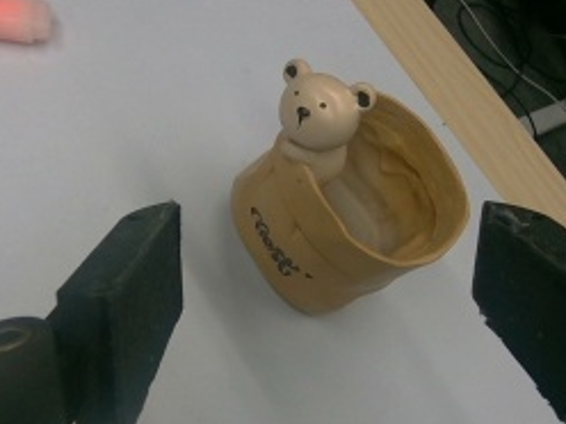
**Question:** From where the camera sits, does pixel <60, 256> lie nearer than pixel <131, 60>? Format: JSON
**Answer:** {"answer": true}

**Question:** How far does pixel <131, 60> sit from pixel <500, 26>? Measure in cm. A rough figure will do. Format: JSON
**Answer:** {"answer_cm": 163}

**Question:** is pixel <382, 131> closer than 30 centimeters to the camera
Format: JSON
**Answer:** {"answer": true}

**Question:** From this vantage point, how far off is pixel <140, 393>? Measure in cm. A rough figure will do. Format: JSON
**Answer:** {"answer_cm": 8}

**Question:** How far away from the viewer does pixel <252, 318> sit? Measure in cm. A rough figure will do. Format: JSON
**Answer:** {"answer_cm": 23}

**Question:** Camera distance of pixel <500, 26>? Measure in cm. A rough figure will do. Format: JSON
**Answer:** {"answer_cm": 159}

